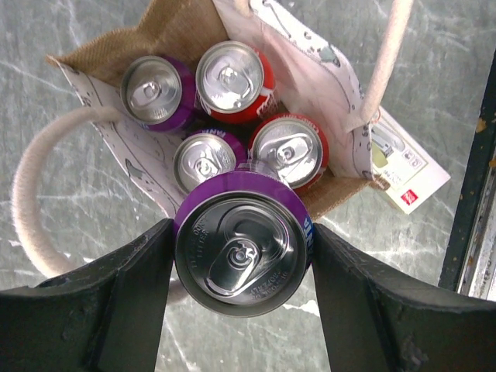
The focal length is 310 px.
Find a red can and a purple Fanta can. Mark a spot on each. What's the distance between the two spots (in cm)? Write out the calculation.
Red can: at (235, 75), depth ≈ 23.4 cm
Purple Fanta can: at (211, 153), depth ≈ 24.4 cm
Gap in the image plane ≈ 6.2 cm
Depth gap = 24.4 − 23.4 = 1.0 cm
Distance = √(gap in the image plane² + depth gap²) = √(6.2² + 1.0²) = 6.3 cm
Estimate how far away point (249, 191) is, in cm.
12.0
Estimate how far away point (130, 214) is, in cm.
38.5
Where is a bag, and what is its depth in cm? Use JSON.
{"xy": [318, 85], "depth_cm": 23.2}
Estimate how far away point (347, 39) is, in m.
0.33
